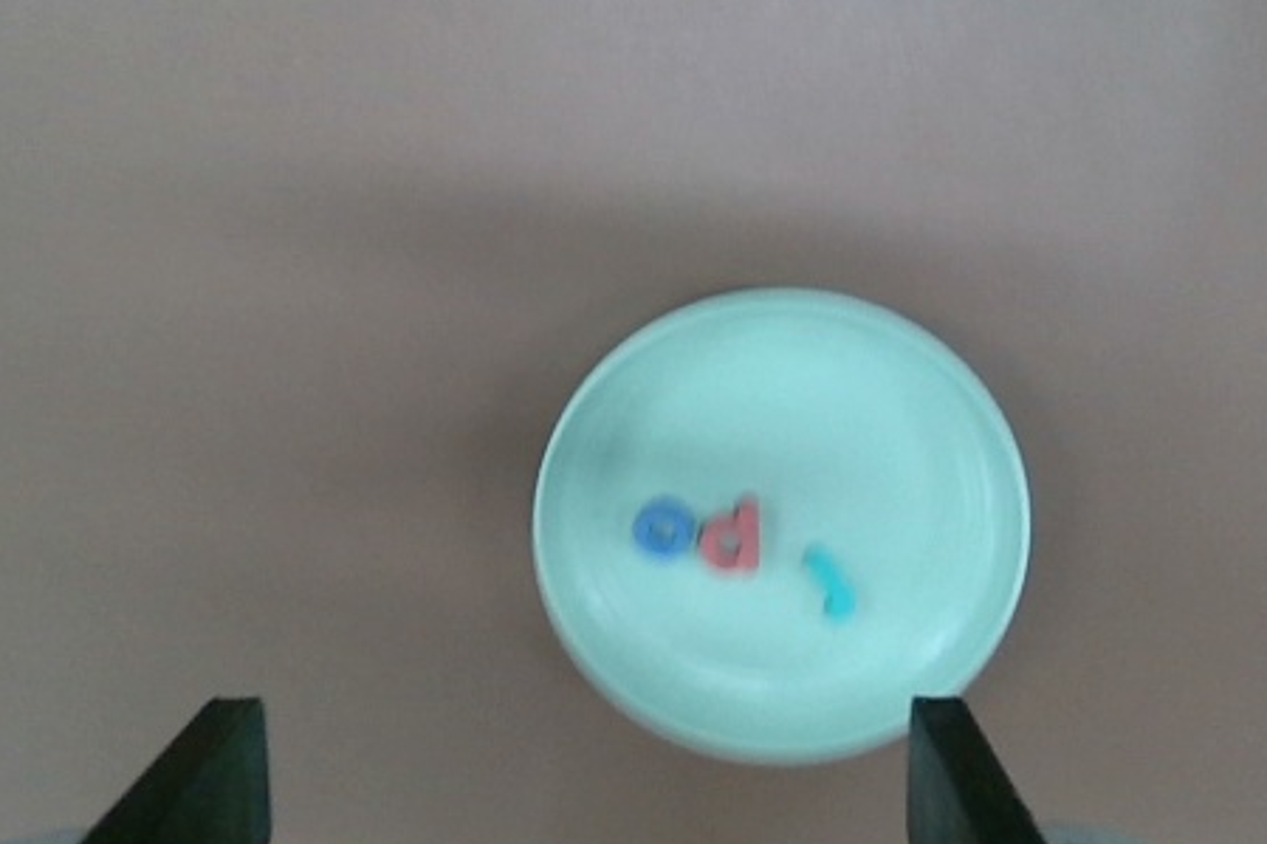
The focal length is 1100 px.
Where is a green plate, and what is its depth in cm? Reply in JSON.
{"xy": [811, 410], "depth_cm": 44.9}
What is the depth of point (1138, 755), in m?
0.47
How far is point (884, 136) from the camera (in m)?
0.43
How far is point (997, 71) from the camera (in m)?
0.42
